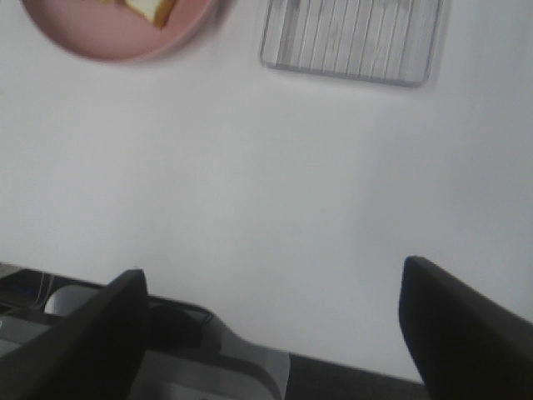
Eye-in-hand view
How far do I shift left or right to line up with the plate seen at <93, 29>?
Left: 15.9 centimetres
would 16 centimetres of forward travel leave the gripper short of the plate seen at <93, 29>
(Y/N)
Y
